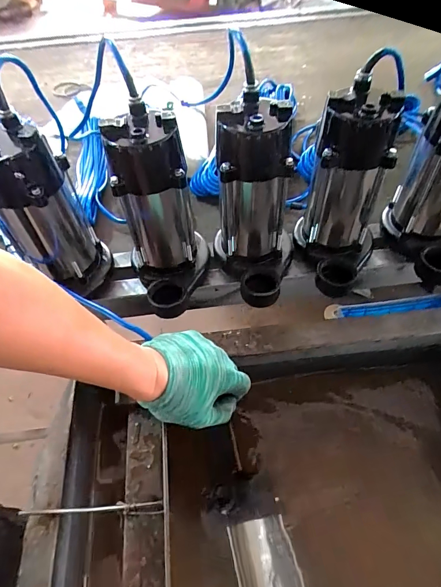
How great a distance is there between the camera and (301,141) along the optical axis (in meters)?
0.822

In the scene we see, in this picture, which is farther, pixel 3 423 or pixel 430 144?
pixel 3 423

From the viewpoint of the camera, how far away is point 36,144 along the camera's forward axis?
0.411 metres

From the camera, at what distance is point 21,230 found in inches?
18.61

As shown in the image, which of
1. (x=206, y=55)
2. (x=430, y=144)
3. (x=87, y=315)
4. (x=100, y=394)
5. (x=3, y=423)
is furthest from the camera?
(x=3, y=423)

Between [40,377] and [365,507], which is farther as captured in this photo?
[40,377]

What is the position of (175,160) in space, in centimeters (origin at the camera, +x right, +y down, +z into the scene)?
(-5.3, -15.7, 43.5)

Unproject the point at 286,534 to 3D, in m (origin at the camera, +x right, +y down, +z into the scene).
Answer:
(0.081, 0.297, 0.455)

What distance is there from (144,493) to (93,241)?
0.372 metres

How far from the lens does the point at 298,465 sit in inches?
21.16

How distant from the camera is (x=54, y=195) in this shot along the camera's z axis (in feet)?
1.487

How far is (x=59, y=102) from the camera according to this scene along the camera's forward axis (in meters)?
1.007

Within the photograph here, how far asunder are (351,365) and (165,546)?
0.360m

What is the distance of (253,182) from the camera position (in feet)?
1.464

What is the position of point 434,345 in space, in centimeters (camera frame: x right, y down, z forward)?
(32.4, 7.9, 55.7)

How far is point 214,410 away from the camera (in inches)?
16.27

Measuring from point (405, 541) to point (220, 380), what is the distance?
1.155ft

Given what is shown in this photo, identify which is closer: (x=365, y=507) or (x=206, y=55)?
(x=365, y=507)

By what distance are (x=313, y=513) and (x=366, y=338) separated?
10.11 inches

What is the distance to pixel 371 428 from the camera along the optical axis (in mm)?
535

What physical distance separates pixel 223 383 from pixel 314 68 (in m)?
0.998

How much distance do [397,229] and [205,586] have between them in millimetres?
577

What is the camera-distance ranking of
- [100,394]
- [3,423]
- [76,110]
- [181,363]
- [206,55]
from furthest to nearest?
[3,423] > [206,55] > [76,110] > [100,394] > [181,363]
